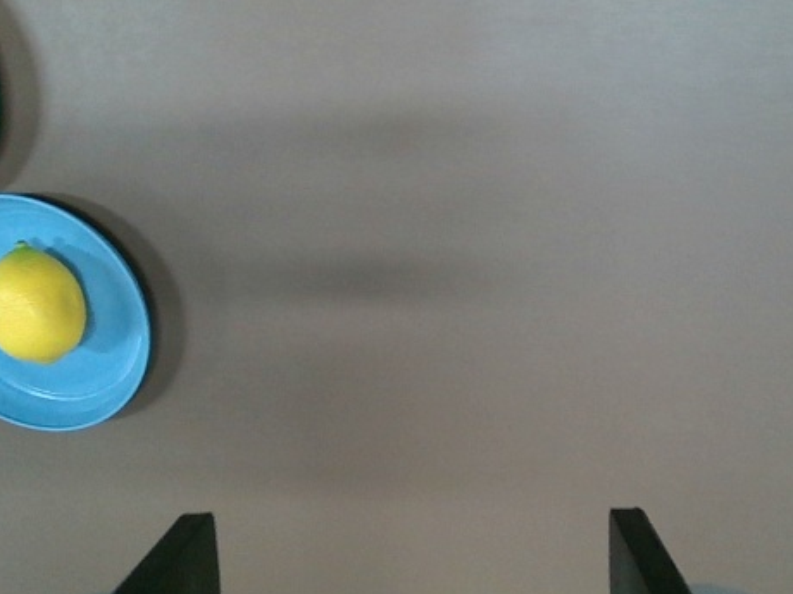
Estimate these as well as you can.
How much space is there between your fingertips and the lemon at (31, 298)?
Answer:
I estimate 42.8 centimetres.
